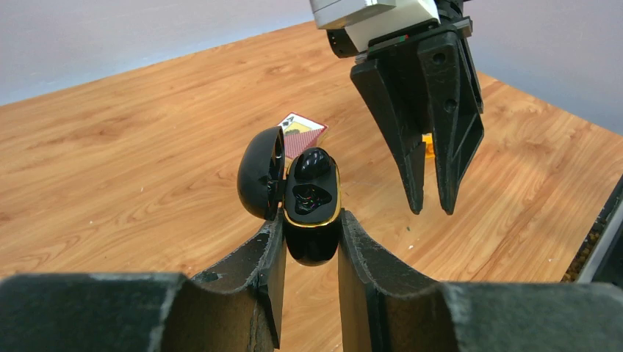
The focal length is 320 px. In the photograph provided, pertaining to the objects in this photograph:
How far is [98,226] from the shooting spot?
355mm

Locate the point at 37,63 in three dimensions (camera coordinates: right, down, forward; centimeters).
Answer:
(-44.7, -18.6, 50.3)

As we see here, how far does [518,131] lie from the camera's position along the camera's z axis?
53.9cm

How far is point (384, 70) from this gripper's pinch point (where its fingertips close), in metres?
0.130

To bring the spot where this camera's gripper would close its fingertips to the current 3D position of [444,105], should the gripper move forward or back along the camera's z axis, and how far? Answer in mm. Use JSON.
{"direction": "forward", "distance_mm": 62}

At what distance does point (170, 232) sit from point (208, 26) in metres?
0.480

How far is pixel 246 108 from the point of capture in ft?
1.733

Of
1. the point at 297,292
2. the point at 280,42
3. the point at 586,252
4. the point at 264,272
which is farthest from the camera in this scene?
the point at 280,42

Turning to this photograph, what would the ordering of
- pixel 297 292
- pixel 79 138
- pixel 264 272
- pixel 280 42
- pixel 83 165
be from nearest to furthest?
pixel 297 292
pixel 264 272
pixel 83 165
pixel 79 138
pixel 280 42

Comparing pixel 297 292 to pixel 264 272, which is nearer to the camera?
pixel 297 292

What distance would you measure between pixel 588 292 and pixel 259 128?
483 mm

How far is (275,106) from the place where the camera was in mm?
536

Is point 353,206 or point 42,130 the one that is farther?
point 42,130

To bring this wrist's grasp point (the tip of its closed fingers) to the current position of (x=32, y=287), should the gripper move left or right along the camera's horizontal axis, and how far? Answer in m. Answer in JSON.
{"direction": "left", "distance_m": 0.029}

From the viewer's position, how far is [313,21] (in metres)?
0.802

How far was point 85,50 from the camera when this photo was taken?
21.07 inches

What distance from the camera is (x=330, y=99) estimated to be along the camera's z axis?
563 mm

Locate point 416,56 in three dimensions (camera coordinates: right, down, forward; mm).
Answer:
(67, -82, 213)

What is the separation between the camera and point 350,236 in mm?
106

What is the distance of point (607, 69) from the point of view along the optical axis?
560mm

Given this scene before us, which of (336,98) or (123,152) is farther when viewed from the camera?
(336,98)

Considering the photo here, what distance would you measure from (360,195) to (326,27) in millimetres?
253

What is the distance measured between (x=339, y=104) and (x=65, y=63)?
0.467 metres

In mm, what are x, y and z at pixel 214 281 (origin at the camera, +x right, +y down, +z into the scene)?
(-22, 22, 69)

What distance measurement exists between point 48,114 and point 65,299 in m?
0.599

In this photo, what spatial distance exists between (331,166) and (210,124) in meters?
0.403

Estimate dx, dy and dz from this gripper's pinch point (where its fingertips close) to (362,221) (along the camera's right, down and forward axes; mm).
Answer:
(56, 34, 236)
